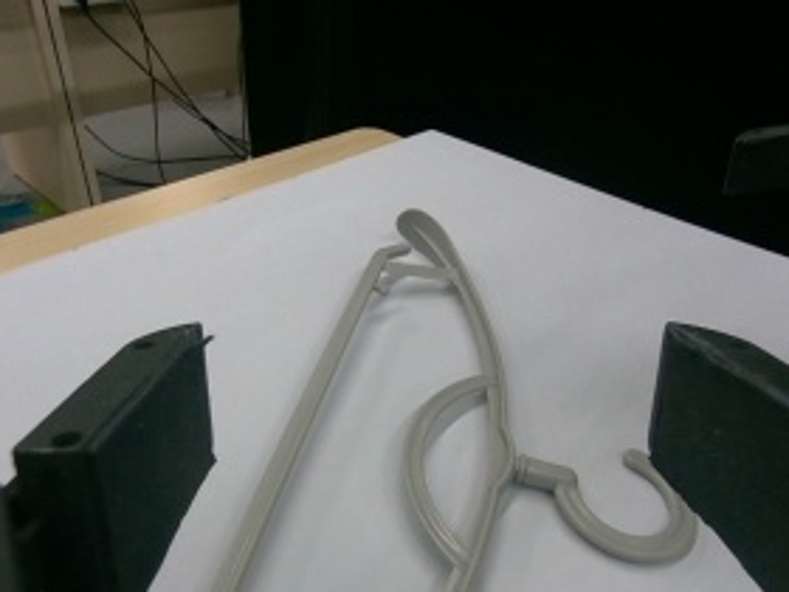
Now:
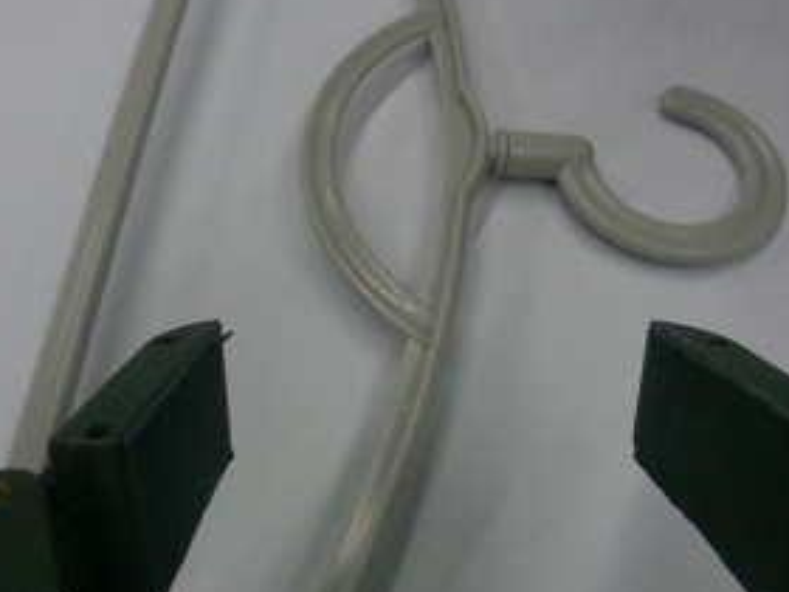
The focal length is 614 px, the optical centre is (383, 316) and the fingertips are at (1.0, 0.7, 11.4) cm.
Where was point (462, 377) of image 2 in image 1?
out of view
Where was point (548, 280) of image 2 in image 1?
[542, 553]
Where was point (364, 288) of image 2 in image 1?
[430, 530]
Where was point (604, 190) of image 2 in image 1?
[582, 503]
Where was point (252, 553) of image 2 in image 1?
out of view
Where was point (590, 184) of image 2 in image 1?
[573, 498]
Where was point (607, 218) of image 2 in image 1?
[582, 521]
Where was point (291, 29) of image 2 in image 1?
[403, 367]
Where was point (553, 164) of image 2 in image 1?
[552, 482]
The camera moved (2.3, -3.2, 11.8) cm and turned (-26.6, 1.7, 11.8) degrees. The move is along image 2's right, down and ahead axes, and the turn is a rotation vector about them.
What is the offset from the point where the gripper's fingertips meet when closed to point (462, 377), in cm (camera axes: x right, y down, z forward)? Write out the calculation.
Same point in image 1: out of view, so can't triangulate
Depth by eye ≈ 15.9 cm
Right of the camera = (x - centre x) × depth / focal length = (462 - 383) × 15.9 / 614 = 2.0 cm
Down from the camera = (y - centre y) × depth / focal length = (377 - 316) × 15.9 / 614 = 1.6 cm
From the fingertips = (right, down, depth) - fingertips = (2.0, 1.6, 15.9) - (1.0, 0.7, 11.4) = (1.0, 0.9, 4.5) cm
Between the fingers? no
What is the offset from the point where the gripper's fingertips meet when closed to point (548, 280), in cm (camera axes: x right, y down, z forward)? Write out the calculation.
Same point in image 1: (542, 553)
Lens distortion: too large to triangulate
Depth by eye ≈ 17.0 cm
Right of the camera = (x - centre x) × depth / focal length = (548 - 383) × 17.0 / 614 = 4.6 cm
Down from the camera = (y - centre y) × depth / focal length = (280 - 316) × 17.0 / 614 = -1.0 cm
From the fingertips = (right, down, depth) - fingertips = (4.6, -1.0, 17.0) - (1.0, 0.7, 11.4) = (3.6, -1.7, 5.6) cm
Between the fingers? no
